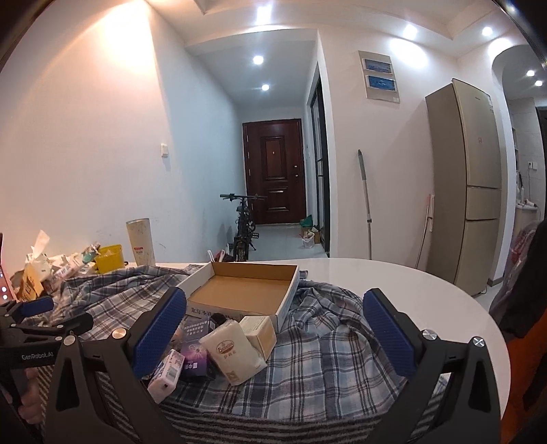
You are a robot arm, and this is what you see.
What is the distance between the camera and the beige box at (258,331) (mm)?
approximately 253 millimeters
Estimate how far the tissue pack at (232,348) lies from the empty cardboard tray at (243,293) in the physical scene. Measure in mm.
approximately 229 millimeters
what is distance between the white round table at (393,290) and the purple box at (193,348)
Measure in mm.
approximately 424 millimeters
